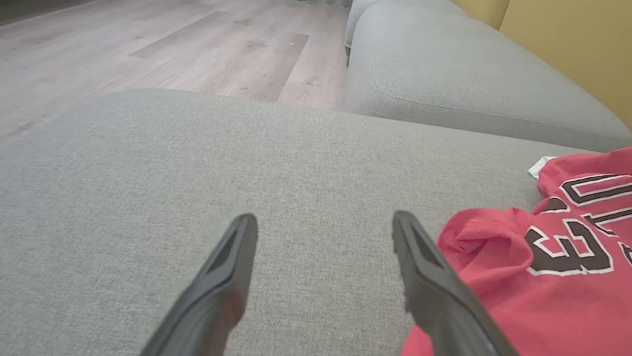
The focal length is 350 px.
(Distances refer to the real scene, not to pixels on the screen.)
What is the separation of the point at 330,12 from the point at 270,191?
128.84 inches

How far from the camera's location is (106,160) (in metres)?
0.314

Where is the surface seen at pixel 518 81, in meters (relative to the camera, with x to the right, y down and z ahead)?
(0.431, -0.205, 0.737)

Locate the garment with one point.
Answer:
[615, 307]

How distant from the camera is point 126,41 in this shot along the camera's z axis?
179.7 cm

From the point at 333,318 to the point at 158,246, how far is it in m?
0.126

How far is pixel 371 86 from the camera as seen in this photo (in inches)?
28.32

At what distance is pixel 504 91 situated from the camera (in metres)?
0.695

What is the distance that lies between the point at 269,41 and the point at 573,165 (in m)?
2.057

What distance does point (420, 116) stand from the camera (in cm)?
65.6

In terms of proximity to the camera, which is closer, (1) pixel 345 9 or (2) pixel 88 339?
(2) pixel 88 339

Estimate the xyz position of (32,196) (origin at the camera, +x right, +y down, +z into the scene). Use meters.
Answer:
(-0.220, 0.015, 0.268)

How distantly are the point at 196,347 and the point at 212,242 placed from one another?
184 millimetres

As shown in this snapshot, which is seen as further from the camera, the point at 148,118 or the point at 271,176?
the point at 148,118

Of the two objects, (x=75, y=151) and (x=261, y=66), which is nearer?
(x=75, y=151)

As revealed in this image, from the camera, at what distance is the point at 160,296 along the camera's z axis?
20.5 centimetres

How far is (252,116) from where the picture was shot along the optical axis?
0.419 metres

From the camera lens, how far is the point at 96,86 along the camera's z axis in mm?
1314
